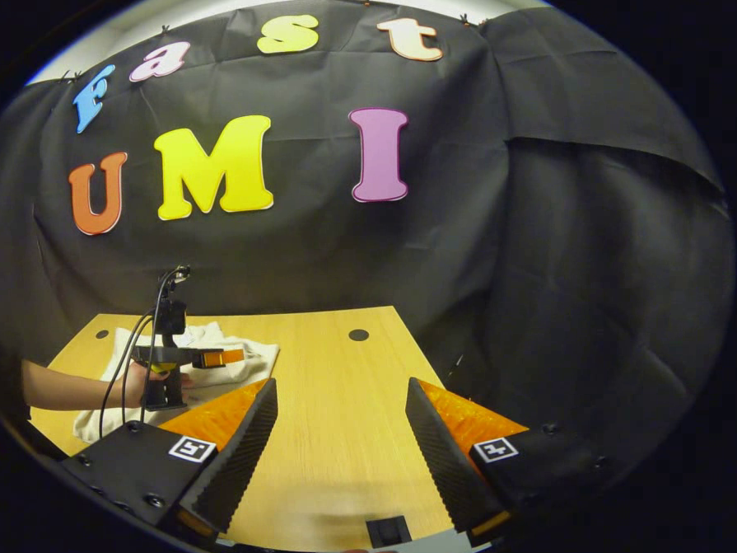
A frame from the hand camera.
Given point column 470, row 356 and point column 552, row 351, the farther one from the lens is point column 470, row 356.
The distance between the lens and point column 166, row 188 is 55.5cm.
Measured in 3D, the distance from point column 161, row 199 to point column 470, row 356 is 121.7cm.
Point column 161, row 199 appears at a camera distance of 56.3cm.
Between point column 258, row 445 and point column 521, row 131, the nearer to the camera turns out to be point column 258, row 445.
Measured from the camera, point column 194, row 393 is 40.1cm away.
Point column 521, row 131 and point column 194, row 393 sit about 116.5cm from each other.
